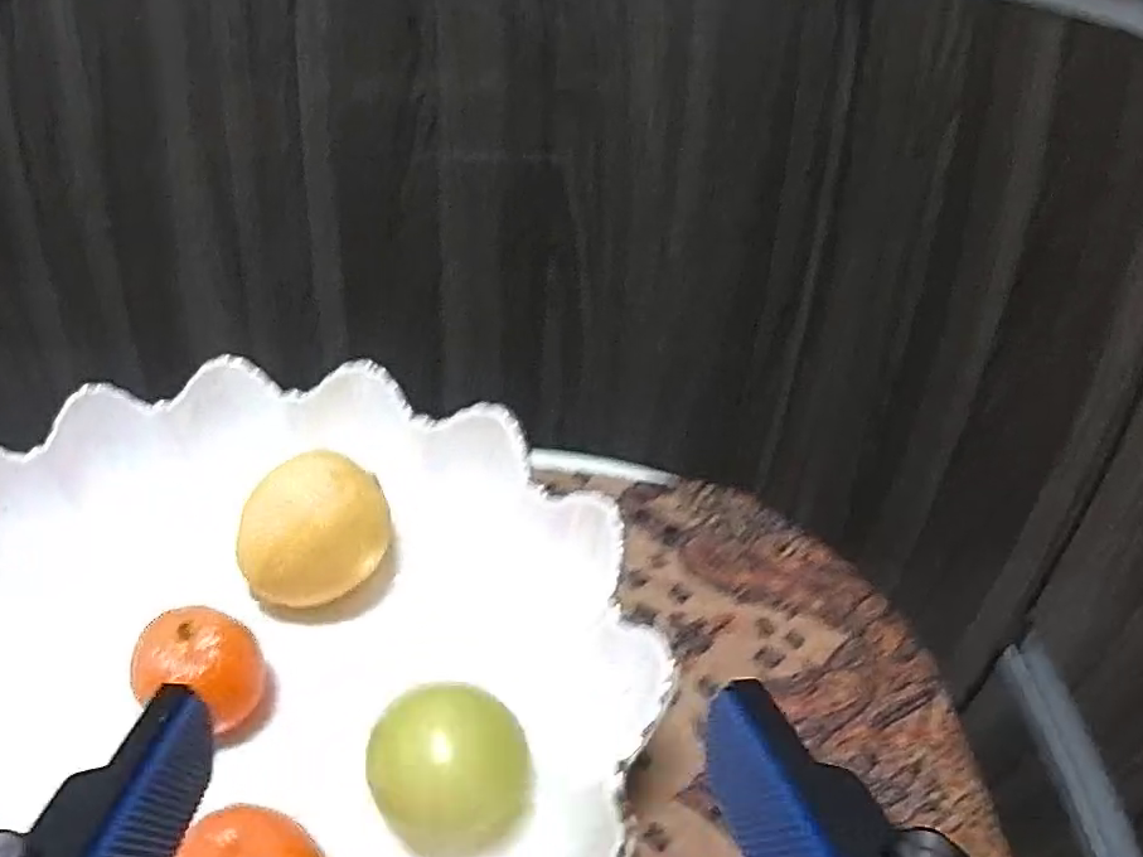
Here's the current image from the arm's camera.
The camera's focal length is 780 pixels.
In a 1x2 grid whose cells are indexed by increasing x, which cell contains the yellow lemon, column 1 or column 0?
column 0
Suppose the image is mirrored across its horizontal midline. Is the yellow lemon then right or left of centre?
left
